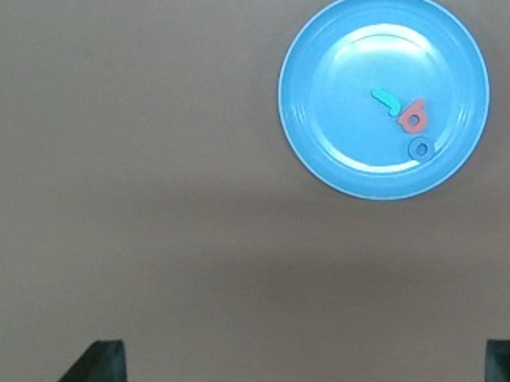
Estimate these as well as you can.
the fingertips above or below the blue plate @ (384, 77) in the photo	below
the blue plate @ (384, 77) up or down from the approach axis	up
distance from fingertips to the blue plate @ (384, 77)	43.9cm
